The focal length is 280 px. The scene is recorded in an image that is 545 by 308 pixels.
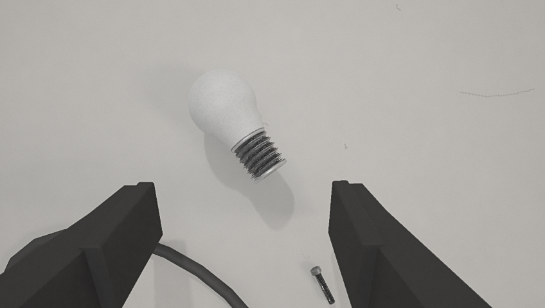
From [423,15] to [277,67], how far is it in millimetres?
75

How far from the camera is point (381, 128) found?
5.16 inches

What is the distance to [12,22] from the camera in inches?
5.46

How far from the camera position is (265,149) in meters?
0.111

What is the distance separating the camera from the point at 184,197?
0.425ft

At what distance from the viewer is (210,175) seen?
5.13 inches

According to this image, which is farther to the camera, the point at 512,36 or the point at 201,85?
the point at 512,36

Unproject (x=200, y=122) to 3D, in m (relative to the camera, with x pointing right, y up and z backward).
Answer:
(-0.028, 0.012, -0.110)

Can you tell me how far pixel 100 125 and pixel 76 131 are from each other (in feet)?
0.038

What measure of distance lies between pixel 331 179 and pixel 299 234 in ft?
0.095

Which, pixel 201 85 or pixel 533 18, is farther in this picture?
pixel 533 18

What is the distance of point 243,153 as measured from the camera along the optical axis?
0.113 m

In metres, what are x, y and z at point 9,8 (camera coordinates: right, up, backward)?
(-0.130, 0.072, -0.140)

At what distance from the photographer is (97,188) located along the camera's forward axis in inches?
5.14

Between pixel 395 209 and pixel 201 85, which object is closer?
pixel 201 85

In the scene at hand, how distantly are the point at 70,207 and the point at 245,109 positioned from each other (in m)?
0.095

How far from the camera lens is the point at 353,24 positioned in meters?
0.136
